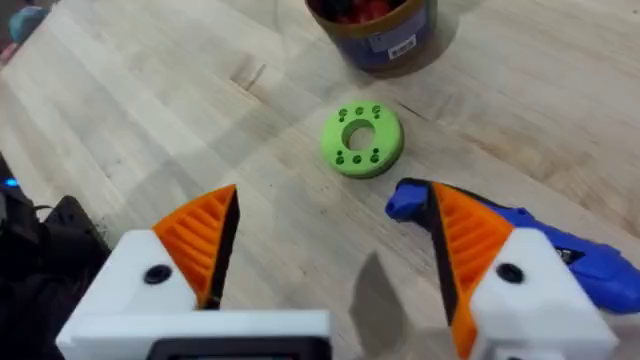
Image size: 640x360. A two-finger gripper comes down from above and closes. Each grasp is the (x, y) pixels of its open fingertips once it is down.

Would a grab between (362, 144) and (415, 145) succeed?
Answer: Yes

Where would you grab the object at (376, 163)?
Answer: [[365, 138], [398, 173]]

